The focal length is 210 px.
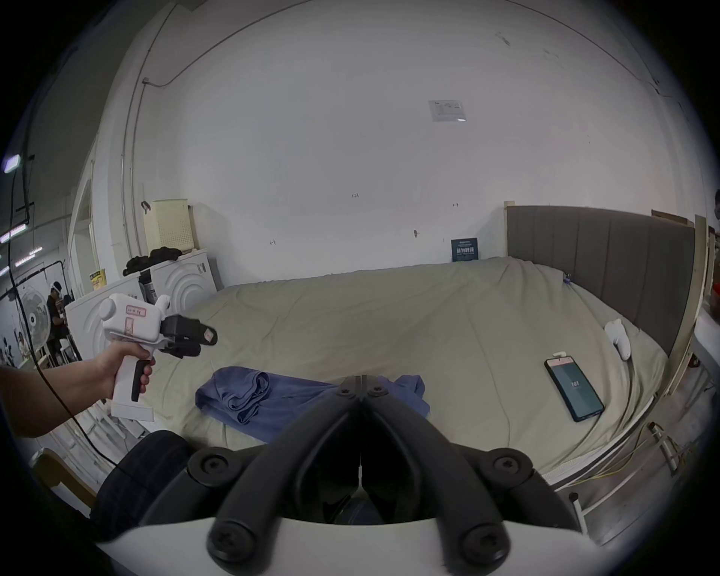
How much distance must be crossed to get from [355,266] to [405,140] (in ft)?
2.883

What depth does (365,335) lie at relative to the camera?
55.8 cm

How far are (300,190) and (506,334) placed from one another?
1.367 m

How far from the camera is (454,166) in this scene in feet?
3.555

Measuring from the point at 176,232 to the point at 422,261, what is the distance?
1914 millimetres

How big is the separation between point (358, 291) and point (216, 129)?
182.6cm

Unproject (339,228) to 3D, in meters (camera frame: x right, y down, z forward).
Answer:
(-0.135, -0.381, 1.329)

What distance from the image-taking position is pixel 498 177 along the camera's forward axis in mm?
1046

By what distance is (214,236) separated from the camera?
149.8cm

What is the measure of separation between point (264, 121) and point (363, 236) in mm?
1152

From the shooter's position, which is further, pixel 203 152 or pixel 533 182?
pixel 203 152

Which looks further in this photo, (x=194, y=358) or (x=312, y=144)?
(x=312, y=144)

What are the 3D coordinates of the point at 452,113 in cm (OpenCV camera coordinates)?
(57.7, -109.7, 95.9)

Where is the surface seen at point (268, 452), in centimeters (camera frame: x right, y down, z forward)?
(-2.8, 5.0, 4.9)

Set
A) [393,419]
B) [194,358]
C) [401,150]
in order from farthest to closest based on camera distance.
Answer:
1. [401,150]
2. [194,358]
3. [393,419]

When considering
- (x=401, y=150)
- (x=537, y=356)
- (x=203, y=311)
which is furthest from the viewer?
(x=401, y=150)

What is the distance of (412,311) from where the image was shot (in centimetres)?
64.6

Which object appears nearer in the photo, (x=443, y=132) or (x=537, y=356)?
(x=537, y=356)

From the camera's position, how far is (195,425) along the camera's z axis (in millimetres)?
292

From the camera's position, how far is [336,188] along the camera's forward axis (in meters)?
1.245

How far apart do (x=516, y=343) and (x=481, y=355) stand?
104mm

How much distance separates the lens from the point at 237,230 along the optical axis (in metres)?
1.446

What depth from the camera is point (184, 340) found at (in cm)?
27.5
